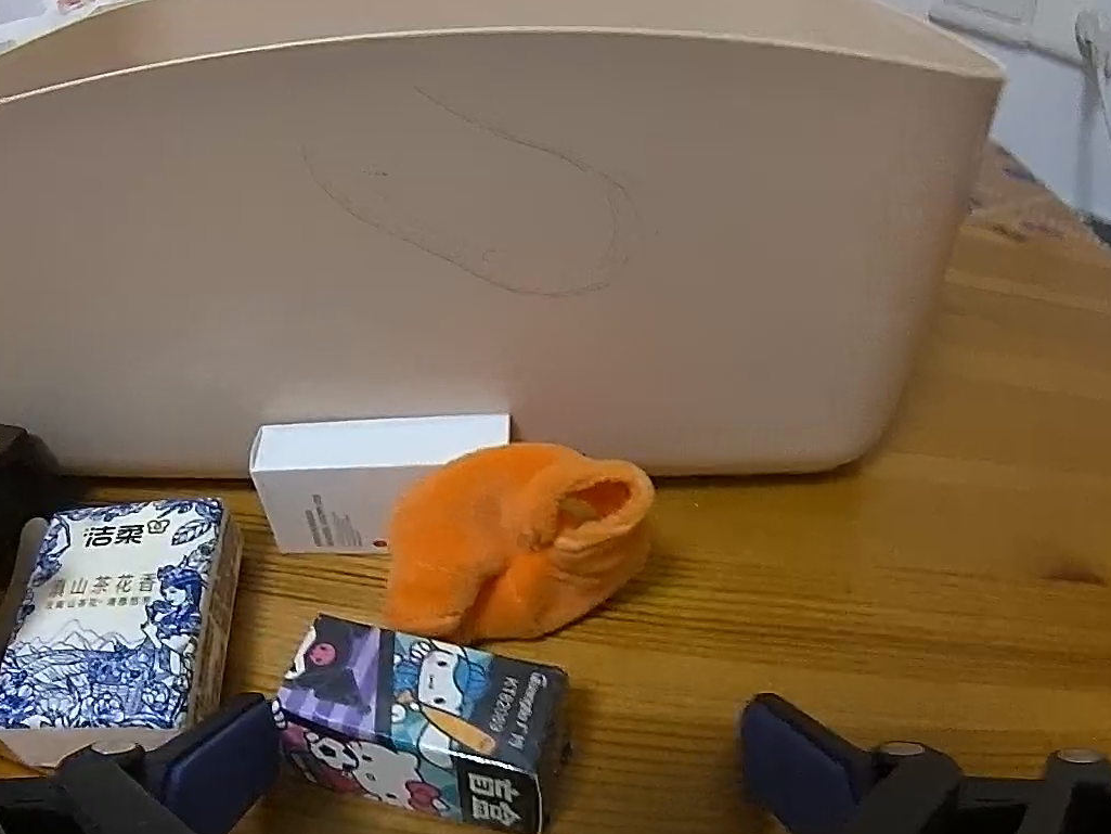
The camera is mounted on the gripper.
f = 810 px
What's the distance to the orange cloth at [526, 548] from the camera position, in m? 0.151 m
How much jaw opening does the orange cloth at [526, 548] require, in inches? 2.0 in
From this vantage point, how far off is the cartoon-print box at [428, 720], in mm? 126 mm
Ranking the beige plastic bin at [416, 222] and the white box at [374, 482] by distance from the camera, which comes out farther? the white box
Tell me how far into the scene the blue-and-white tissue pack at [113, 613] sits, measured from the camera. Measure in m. 0.148 m
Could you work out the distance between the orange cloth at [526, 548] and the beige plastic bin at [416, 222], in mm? 64 mm
